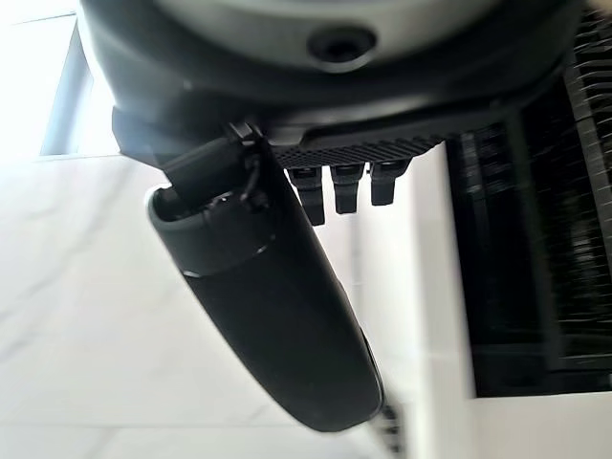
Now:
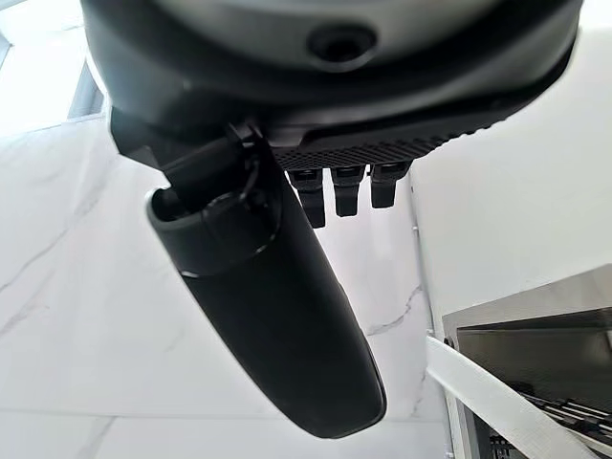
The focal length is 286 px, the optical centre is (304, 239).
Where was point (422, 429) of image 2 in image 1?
[344, 436]
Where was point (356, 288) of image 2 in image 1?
hidden
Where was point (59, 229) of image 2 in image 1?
[34, 262]
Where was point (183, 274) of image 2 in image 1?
on the gripper
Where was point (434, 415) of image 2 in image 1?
hidden
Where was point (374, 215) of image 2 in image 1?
hidden
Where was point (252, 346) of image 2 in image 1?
on the gripper
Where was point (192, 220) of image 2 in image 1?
on the gripper
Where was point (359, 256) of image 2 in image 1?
hidden
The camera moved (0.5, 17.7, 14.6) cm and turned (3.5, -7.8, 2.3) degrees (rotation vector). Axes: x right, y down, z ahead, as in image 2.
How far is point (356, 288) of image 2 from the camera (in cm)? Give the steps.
In image 1: hidden, so can't triangulate
Estimated depth ≈ 58.1 cm
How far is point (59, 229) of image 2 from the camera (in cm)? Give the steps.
In image 1: (34, 262)
Lens distortion: small
Corrected for the turn = (34, 262) rotated by (-3.5, 7.8, -2.3) degrees = (99, 285)
Shift in y = 285 - 229 = 56 px
Pixels from centre = 285 - 239 = 46 px
Depth = (focal length · move down - pixels from centre · move ahead) / shift = (286 · 17.7 - 46 · 14.6) / 56 = (5062.2 - 671.6) / 56 = 4390.6 / 56 = 78.4 cm
